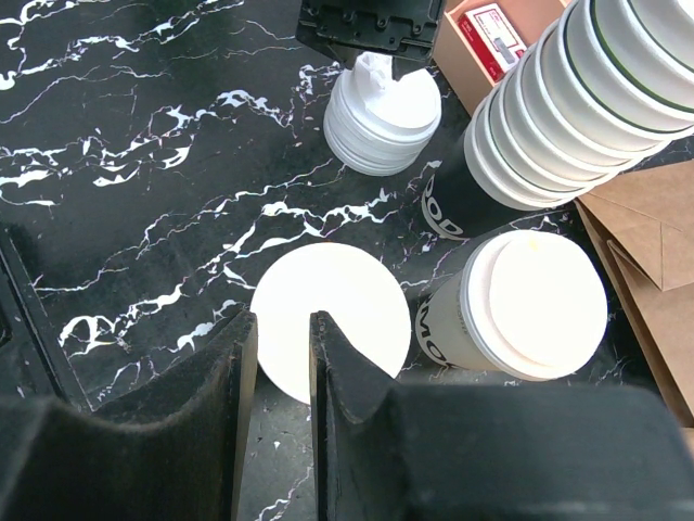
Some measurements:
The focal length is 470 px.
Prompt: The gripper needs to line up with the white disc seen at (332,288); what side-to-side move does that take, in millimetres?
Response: Roughly 23 millimetres right.

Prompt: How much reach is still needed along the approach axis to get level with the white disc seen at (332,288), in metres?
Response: Close to 0.064 metres.

